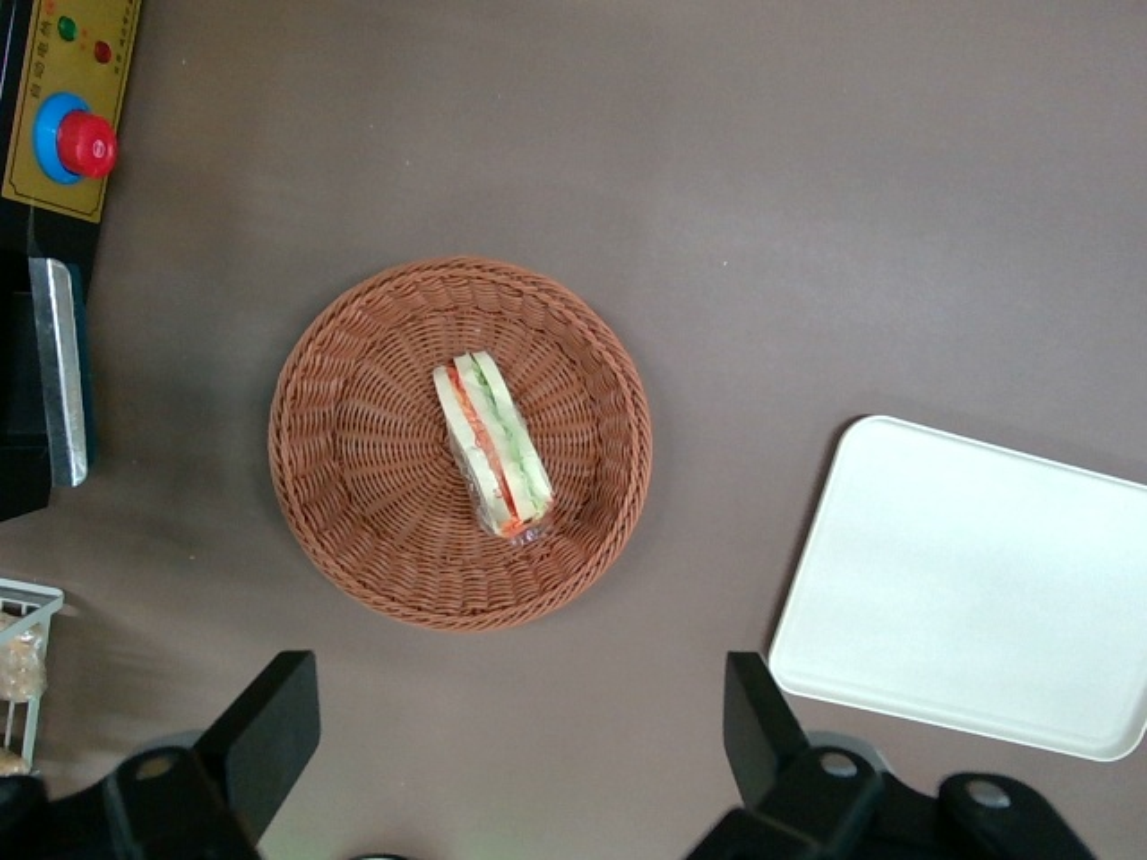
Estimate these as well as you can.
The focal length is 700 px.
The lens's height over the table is 583 millimeters.
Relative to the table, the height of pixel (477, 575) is 21 millimeters.
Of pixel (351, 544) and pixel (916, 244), pixel (916, 244) is lower.
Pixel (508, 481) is 112 millimeters above the table.
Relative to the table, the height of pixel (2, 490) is 93 millimeters.
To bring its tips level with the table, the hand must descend 431 millimeters.
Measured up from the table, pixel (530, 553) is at 17 millimeters.
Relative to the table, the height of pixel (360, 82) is 0 millimeters.
